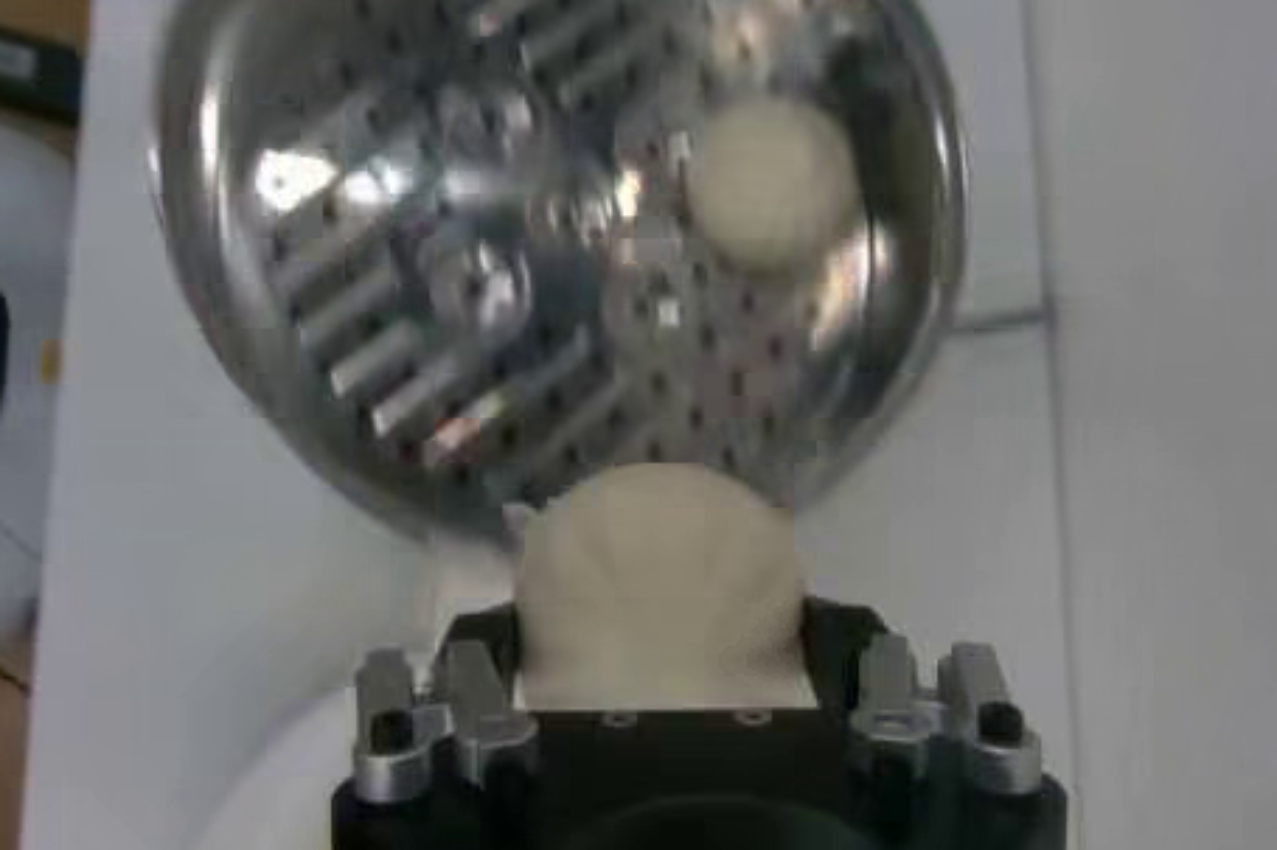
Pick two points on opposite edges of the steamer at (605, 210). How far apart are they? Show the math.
Actual size: about 28.4 cm
Edges: (161, 210), (964, 210)
Size in pixels = 964 - 161 = 803 px
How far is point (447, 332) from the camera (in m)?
0.381
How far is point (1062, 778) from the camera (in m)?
0.549
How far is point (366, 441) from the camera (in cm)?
36.9
